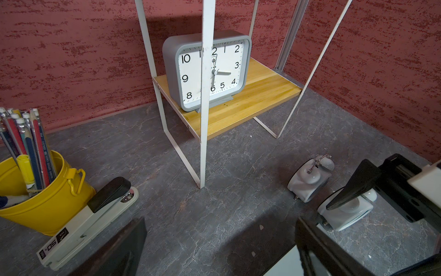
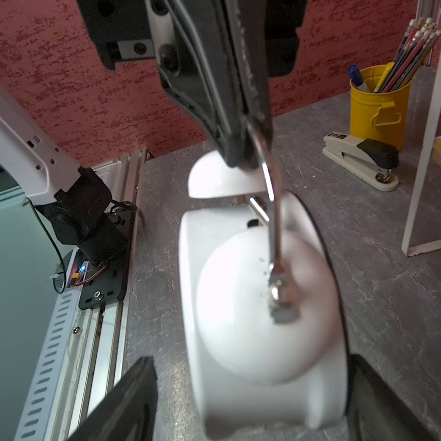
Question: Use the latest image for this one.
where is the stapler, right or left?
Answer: right

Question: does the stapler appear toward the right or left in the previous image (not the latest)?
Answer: left

